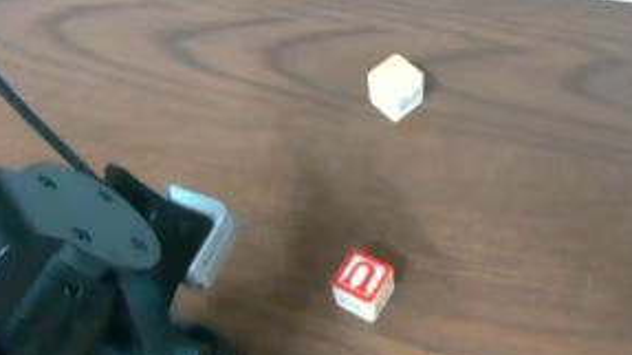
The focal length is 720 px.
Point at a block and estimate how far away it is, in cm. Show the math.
Location: (364, 281)
Edges: (337, 270), (387, 298)
Span in the image = √((387 - 337)² + (298 - 270)²) = 57 px
True span ≈ 3.7 cm
Depth = focal length × true span / span in the image = 720 × 3.7 / 57 = 46.7 cm
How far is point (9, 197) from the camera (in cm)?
22.6
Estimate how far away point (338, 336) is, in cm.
47.5
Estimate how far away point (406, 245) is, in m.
0.501
